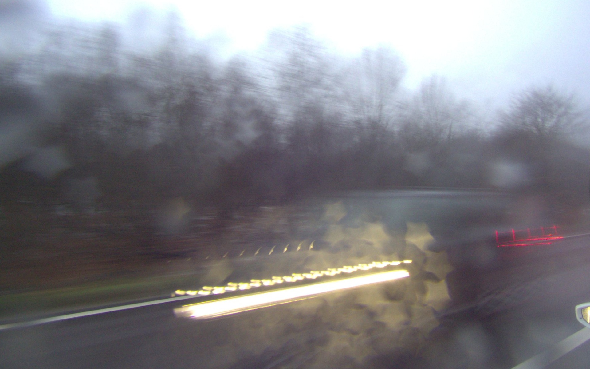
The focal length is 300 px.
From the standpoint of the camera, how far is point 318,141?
18128mm

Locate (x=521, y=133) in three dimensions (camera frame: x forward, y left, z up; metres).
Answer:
(27.80, -20.58, 4.68)

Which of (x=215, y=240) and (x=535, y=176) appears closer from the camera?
(x=215, y=240)

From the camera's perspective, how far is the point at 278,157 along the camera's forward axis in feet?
47.6

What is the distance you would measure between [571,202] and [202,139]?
3207 cm

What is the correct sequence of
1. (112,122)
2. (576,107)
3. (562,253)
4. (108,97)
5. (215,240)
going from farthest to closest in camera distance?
(576,107) → (215,240) → (108,97) → (112,122) → (562,253)

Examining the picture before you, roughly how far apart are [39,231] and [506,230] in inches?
465

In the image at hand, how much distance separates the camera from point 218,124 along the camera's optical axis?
11241 mm

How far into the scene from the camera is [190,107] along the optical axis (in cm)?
1028

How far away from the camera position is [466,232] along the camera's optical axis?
3418mm

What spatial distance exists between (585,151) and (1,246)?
37264mm

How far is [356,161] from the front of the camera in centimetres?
2054

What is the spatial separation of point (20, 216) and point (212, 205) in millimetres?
6819

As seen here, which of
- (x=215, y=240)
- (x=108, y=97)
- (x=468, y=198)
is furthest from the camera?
(x=215, y=240)

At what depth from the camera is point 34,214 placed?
30.4 ft

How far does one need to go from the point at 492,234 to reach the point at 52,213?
14.2m

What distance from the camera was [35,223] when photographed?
8.81 metres

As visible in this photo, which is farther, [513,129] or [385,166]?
[513,129]

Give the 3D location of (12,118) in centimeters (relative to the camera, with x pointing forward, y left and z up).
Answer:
(1534, 1446, 330)

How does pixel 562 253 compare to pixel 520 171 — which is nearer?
pixel 562 253

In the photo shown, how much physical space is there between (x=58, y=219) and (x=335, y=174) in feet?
38.1

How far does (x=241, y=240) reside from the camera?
52.1ft

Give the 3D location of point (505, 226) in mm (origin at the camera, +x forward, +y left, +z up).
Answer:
(3526, -2424, -441)
